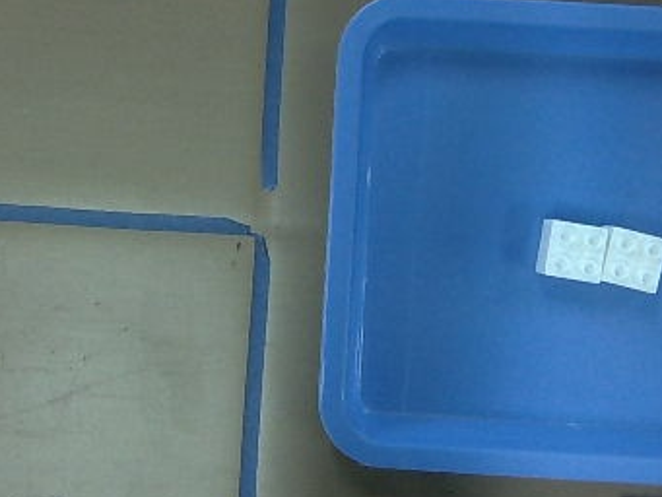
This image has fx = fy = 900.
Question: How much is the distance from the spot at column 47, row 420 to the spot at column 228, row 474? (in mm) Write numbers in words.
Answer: One hundred thirteen millimetres

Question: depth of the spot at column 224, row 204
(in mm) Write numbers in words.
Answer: Five hundred thirty-two millimetres

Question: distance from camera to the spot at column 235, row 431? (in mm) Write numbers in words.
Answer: Five hundred forty-two millimetres

